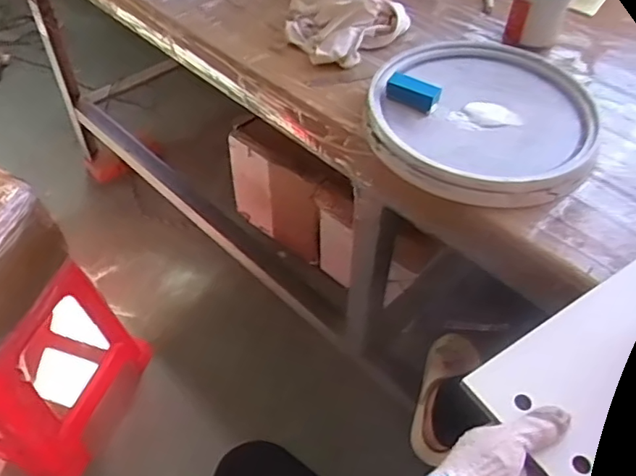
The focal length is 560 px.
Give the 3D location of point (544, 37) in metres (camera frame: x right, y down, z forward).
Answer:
(0.359, -0.319, 0.892)

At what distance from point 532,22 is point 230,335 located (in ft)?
3.297

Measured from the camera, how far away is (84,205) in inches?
78.53

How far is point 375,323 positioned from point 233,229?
0.448 m

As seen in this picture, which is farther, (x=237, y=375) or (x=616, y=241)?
(x=237, y=375)

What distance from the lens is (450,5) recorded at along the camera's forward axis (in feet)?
3.359

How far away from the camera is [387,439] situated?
137.1 cm

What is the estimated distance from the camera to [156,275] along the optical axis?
1.791 meters

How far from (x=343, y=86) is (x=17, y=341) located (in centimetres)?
73.0

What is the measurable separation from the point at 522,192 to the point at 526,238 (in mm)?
56

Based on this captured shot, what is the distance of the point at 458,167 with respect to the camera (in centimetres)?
66.7

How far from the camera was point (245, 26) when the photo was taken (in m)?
0.953

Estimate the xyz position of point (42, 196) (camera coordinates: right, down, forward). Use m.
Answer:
(-0.976, -0.148, 1.990)

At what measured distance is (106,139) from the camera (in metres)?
1.709

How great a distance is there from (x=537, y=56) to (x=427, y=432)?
65.7 cm

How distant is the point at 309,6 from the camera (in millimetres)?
921

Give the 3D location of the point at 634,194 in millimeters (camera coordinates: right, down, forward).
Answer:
(389, -53, 691)

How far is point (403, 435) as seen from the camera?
136.8 centimetres

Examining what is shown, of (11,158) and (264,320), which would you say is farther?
(11,158)

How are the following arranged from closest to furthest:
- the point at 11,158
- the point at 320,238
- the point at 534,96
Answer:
the point at 534,96 < the point at 320,238 < the point at 11,158

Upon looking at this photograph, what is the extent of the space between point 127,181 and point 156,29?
0.985m

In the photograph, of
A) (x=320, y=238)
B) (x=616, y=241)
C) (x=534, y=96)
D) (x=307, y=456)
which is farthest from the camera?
(x=320, y=238)

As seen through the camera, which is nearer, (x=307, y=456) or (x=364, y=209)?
(x=364, y=209)
